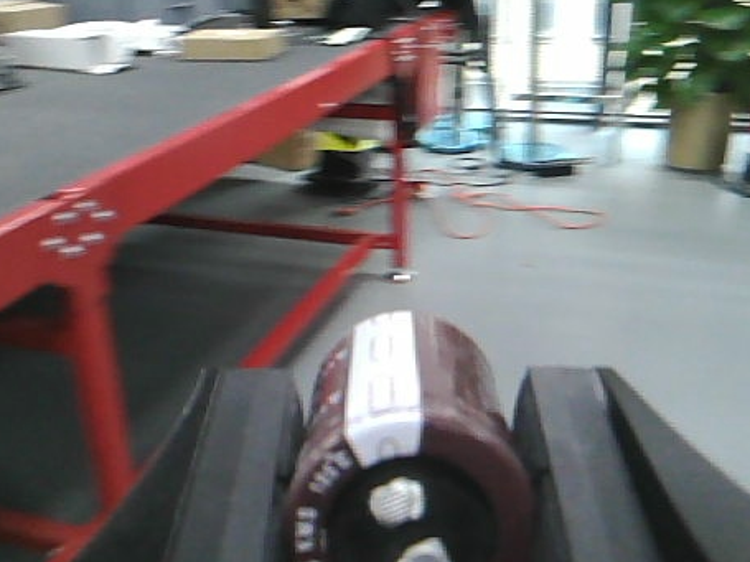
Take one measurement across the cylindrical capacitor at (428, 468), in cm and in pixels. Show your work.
Physical size ~ 2.8 cm
Edge pixels: (294, 468), (526, 468)
Size in pixels = 526 - 294 = 232 px
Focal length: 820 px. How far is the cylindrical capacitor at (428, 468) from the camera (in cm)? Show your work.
Depth = focal length * physical size / size in pixels = 820 * 2.8 / 232 = 9.9 cm
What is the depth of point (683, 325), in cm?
222.2
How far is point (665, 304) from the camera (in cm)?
233.9
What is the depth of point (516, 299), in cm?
244.0
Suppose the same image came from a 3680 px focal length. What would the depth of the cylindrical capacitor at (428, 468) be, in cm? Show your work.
Depth = focal length * physical size / size in pixels = 3680 * 2.8 / 232 = 44.4 cm
